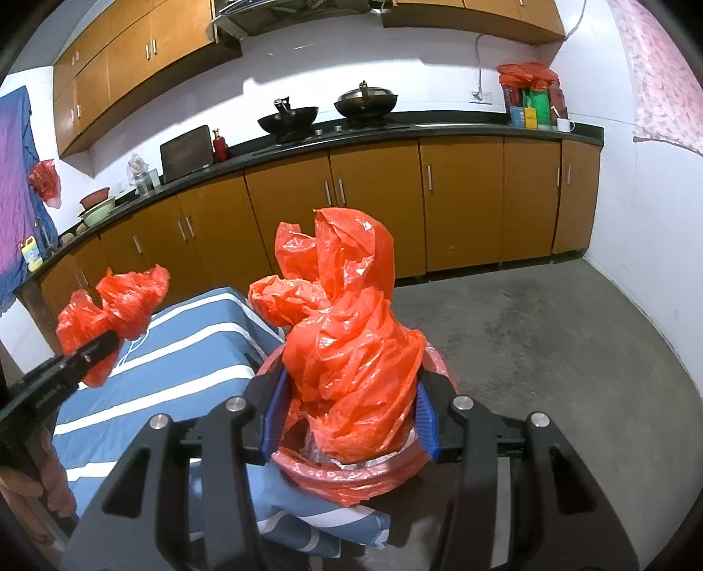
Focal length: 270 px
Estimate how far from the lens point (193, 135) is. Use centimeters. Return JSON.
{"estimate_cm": 135.0}
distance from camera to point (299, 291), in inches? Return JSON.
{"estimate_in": 4.3}
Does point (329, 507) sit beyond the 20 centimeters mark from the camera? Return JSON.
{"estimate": true}
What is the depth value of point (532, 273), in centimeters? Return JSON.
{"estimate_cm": 126.5}
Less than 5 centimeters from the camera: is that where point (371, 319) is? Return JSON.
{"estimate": false}
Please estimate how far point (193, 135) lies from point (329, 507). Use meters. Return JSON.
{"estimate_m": 1.958}
